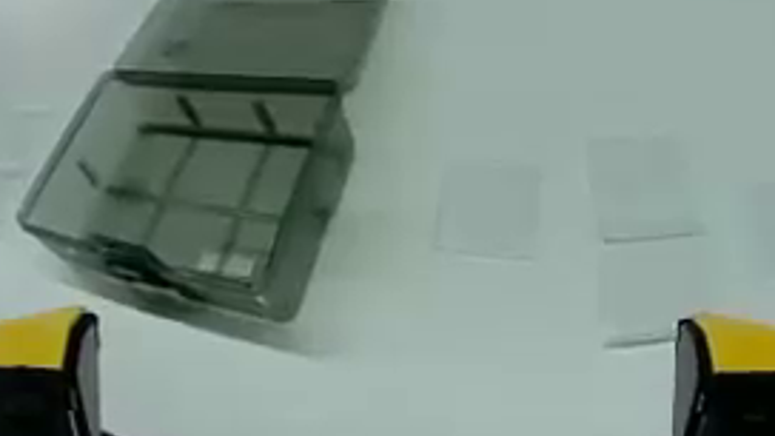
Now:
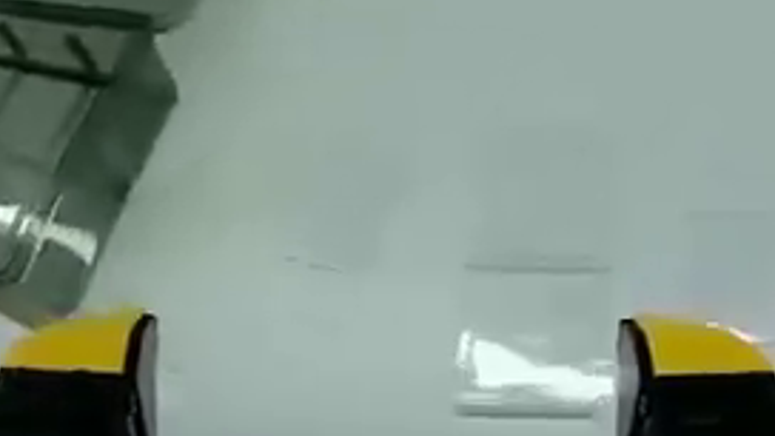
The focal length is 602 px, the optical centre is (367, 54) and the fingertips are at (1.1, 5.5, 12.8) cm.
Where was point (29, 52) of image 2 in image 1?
[204, 120]
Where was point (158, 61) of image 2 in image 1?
[343, 119]
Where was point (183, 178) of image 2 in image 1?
[369, 209]
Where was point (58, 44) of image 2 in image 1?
[244, 110]
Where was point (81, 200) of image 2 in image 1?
[296, 239]
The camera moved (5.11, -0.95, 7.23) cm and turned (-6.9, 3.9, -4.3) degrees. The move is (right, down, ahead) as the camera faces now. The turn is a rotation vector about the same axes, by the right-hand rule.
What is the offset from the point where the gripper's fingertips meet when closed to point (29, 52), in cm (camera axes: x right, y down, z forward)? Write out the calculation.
Match in image 1: (204, 120)
Lens distortion: too large to triangulate
Depth by eye ≈ 27.3 cm
Right of the camera ≈ -17.3 cm
Down from the camera ≈ -0.1 cm
From the fingertips = (right, down, depth) - fingertips = (-17.3, -0.1, 27.3) - (1.1, 5.5, 12.8) = (-18.4, -5.6, 14.5) cm
Between the fingers? no
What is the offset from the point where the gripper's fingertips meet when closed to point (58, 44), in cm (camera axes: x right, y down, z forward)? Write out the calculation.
Match in image 1: (244, 110)
Lens distortion: too large to triangulate
Depth by eye ≈ 26.1 cm
Right of the camera ≈ -14.8 cm
Down from the camera ≈ -0.5 cm
From the fingertips = (right, down, depth) - fingertips = (-14.8, -0.5, 26.1) - (1.1, 5.5, 12.8) = (-15.9, -6.0, 13.3) cm
Between the fingers? no
